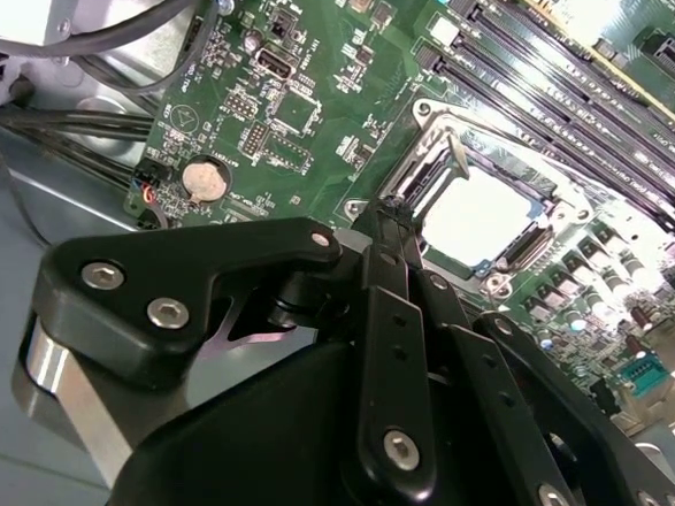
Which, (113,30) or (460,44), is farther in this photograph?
(460,44)

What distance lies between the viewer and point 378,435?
0.063 meters

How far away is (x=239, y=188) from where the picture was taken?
8.52 inches

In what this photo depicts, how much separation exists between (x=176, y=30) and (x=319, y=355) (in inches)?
6.60

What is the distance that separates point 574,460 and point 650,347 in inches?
8.00

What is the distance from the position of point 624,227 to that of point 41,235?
266 millimetres

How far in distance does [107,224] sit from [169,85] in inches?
2.92

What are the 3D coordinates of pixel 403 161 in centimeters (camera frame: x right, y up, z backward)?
(2.9, 4.0, -20.1)

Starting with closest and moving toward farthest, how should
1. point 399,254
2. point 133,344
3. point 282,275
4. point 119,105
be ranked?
1. point 133,344
2. point 282,275
3. point 399,254
4. point 119,105

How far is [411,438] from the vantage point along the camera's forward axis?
0.066 meters

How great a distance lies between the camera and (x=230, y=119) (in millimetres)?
198

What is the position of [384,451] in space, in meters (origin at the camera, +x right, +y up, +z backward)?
(0.006, -0.027, -0.061)

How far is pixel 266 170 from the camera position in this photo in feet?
0.691

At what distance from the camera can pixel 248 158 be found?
20.8 centimetres

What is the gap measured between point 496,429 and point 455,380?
0.64 inches

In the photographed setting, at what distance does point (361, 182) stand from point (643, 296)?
0.545 feet

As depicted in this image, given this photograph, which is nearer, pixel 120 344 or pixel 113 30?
pixel 120 344

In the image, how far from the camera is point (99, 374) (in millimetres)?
71

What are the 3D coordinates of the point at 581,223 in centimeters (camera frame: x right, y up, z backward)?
(11.8, 1.4, -21.7)

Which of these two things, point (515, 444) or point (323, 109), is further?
point (323, 109)

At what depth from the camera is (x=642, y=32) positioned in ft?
0.553

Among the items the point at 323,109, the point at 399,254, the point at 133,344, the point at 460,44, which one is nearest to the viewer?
the point at 133,344

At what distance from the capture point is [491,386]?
0.084 m
